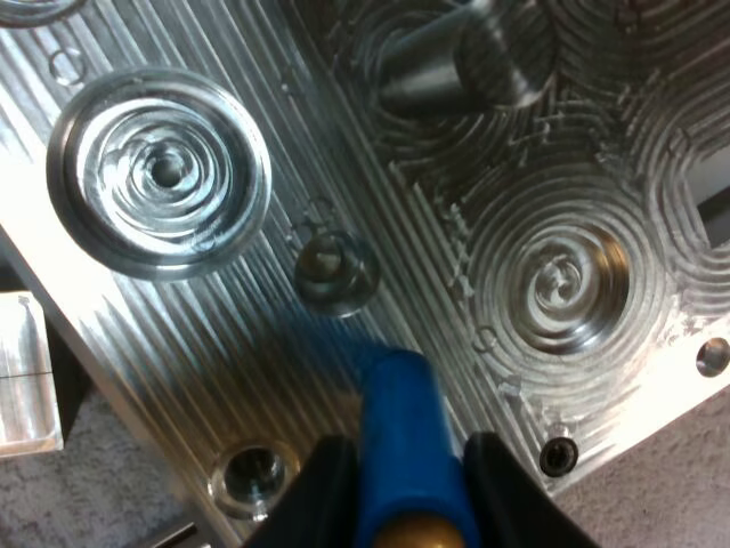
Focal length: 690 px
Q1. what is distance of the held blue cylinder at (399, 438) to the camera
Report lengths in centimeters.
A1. 10.5 centimeters

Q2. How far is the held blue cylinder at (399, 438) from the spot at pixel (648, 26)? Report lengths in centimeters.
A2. 10.9 centimeters

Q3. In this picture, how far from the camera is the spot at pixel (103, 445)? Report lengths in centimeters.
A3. 20.0 centimeters

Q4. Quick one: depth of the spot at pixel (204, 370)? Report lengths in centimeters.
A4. 14.4 centimeters

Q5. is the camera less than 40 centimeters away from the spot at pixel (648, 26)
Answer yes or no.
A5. Yes

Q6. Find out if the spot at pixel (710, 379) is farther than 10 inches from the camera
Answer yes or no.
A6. No

